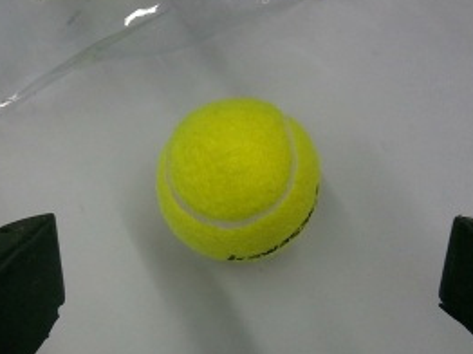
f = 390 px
**Estimate the tennis ball's real width, not how big it looks in the image. Give it in meters.**
0.060 m or so.

**what is distance of the tennis ball to the camera
Give it in meters.**
Roughly 0.131 m from the viewpoint.

